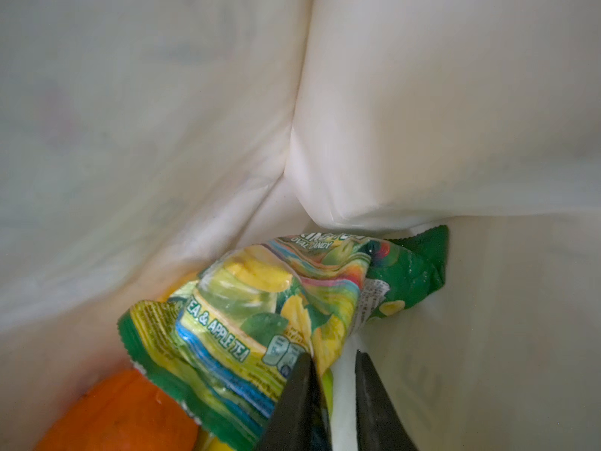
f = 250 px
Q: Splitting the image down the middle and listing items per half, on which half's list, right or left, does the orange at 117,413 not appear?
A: right
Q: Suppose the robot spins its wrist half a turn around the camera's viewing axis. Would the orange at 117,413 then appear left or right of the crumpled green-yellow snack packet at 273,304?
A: right
